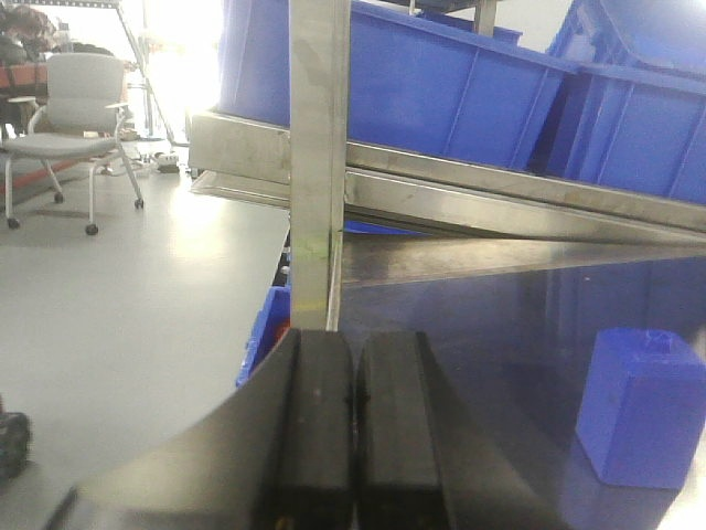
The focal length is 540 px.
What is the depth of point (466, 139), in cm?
72.6
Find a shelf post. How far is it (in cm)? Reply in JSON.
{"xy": [320, 155], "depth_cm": 59.2}
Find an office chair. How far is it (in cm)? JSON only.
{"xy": [77, 110], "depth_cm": 260.6}
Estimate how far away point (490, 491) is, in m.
0.069
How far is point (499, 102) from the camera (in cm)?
71.2
